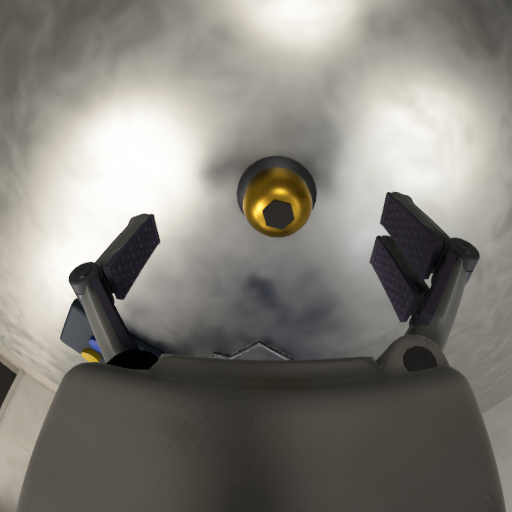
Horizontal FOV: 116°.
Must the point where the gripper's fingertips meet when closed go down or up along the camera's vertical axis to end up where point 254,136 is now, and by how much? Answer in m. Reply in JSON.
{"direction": "up", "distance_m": 0.062}

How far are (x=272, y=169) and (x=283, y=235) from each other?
4.3cm

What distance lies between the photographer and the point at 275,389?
3.6 cm

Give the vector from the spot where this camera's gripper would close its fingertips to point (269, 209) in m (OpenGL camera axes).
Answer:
(0.002, 0.012, -0.015)

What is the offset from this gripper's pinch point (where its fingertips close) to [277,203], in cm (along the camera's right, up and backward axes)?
(0.6, 1.5, -1.3)

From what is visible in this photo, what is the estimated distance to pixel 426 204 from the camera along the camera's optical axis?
17.0 cm

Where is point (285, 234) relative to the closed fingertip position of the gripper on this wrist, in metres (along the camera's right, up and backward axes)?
(0.013, -0.002, -0.030)

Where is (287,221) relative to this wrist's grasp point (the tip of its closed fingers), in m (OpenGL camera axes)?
(0.013, 0.005, -0.019)

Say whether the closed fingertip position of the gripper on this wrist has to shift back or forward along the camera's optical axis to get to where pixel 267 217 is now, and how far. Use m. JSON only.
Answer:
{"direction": "forward", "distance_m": 0.018}

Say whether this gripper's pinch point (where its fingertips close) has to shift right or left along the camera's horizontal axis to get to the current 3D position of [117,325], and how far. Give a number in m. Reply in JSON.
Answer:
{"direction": "left", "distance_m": 0.047}

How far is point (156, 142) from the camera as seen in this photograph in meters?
0.154

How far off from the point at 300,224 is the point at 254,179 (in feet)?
0.131

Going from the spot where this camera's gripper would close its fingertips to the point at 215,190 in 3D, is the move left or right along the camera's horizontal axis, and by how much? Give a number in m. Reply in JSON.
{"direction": "left", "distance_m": 0.035}

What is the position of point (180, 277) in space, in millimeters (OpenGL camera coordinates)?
(-69, -20, -224)

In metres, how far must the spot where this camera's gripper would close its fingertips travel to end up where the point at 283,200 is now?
0.024

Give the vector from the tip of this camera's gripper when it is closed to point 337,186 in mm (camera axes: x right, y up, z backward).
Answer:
(52, 34, -39)

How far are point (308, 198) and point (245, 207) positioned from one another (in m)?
0.039

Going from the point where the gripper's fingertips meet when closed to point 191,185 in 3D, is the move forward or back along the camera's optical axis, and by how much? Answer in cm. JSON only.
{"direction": "forward", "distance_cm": 4.3}

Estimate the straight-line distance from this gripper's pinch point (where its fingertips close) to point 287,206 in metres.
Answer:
0.022

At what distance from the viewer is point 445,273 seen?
0.201ft
